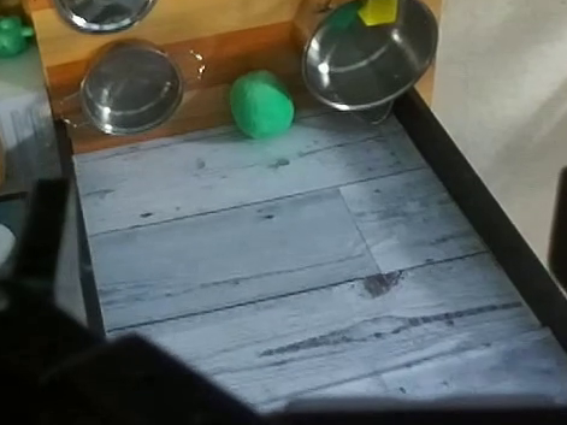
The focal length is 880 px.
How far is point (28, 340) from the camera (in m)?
0.10
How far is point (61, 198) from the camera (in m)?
0.14
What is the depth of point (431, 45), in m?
0.80
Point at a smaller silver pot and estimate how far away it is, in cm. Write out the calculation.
Pixel: (133, 82)
Edges: (80, 87), (183, 87)
Size in the image = 183 - 80 = 103 px
Real size ≈ 9.8 cm
Depth = focal length * real size / size in the image = 880 * 9.8 / 103 = 83.7 cm
